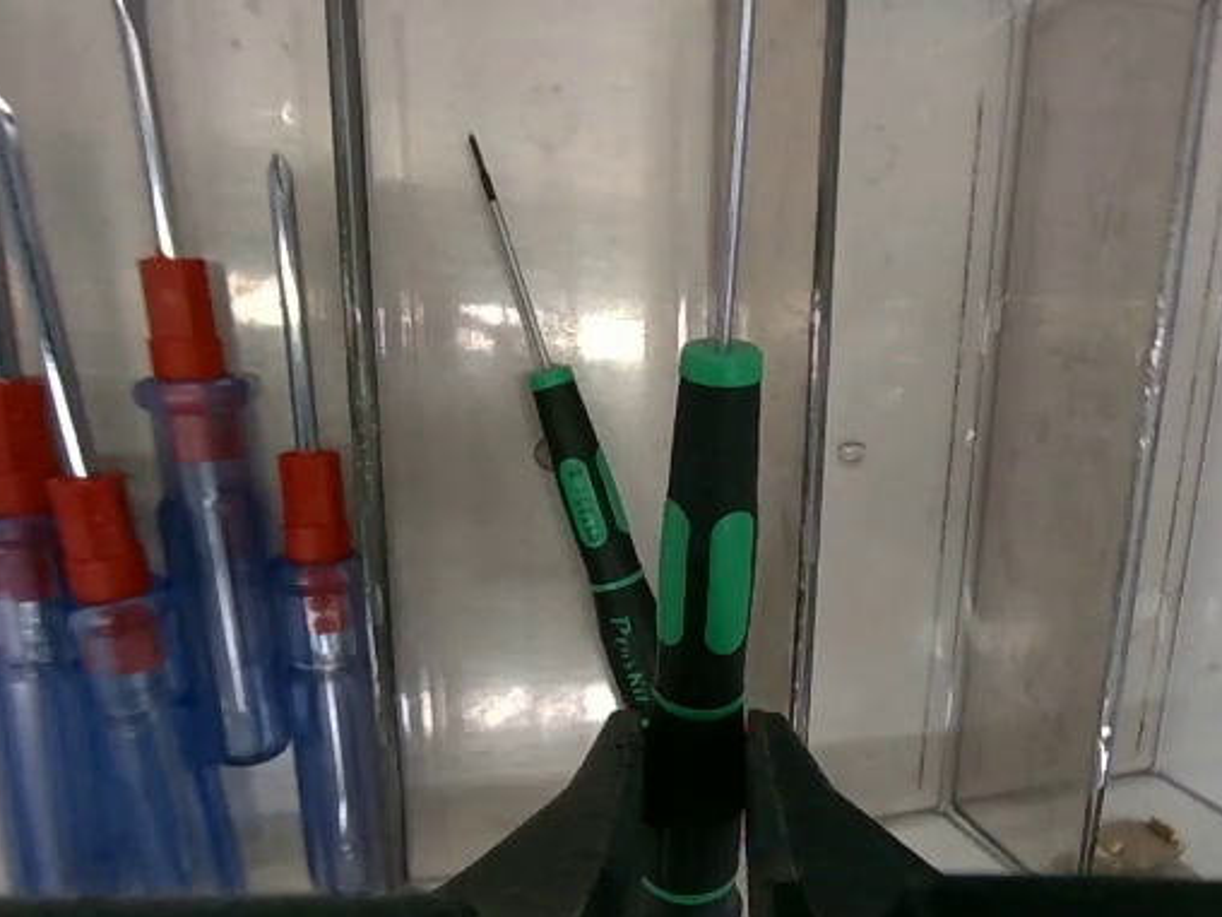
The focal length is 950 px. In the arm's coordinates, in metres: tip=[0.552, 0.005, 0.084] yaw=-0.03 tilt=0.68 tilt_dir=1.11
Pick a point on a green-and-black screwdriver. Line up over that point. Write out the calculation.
Green-and-black screwdriver: pixel (588, 492)
Spot straight below the gripper: (584, 607)
Offset right in the image ≈ 0.001 m
Offset up in the image ≈ 0.028 m
Image right, in the arm's axes = (cos(yaw), sin(yaw)) = (cos(-0.03), sin(-0.03)) = (1.000, -0.030)
Image up, in the arm's axes = (-sin(yaw), cos(yaw)) = (0.030, 1.000)
Move = offset right · image right + offset up · image up = 0.001 · (1.000, -0.030) + 0.028 · (0.030, 1.000) = (0.002, 0.028) m
Target = tip + move = (0.552, 0.005) + (0.002, 0.028) = (0.554, 0.033) m
Length of the move = √(0.002² + 0.028²) = 0.028 m
Lined up already (within 0.02 m)? 0.028 ≥ 0.02, so no
